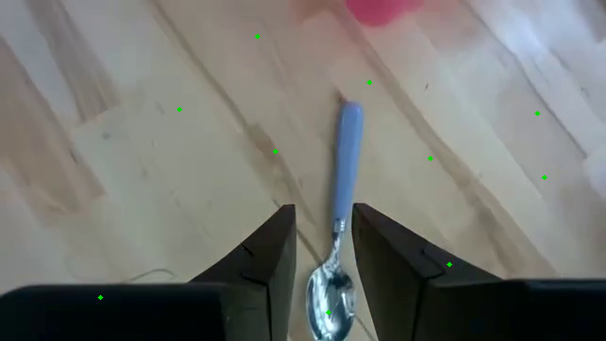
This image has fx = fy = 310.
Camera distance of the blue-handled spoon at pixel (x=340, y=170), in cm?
24
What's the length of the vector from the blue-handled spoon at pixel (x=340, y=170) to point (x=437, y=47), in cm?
14
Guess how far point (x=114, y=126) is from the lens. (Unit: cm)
22
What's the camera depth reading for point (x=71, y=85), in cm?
22
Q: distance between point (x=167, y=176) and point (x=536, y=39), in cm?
33
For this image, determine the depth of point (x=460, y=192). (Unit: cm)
25
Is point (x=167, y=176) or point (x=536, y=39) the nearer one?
point (x=167, y=176)
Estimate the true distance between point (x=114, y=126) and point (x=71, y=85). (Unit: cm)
4
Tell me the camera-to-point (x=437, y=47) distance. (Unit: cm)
26
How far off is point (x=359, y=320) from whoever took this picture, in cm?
23
